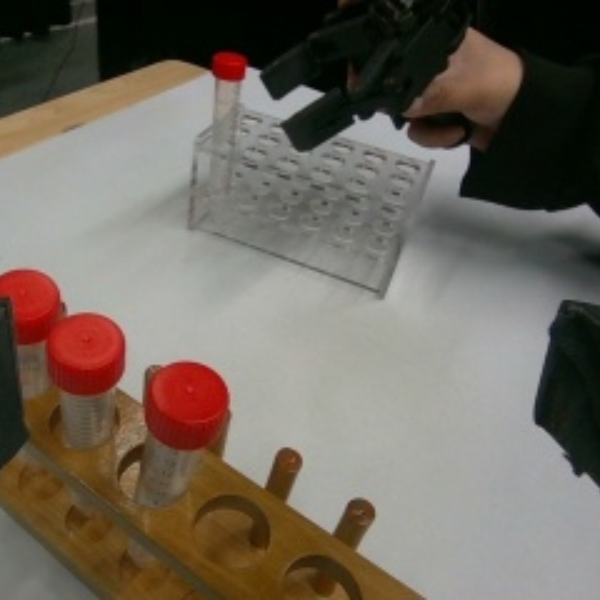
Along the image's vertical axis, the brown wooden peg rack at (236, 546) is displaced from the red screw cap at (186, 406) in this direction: down.
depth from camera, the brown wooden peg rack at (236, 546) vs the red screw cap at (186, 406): farther
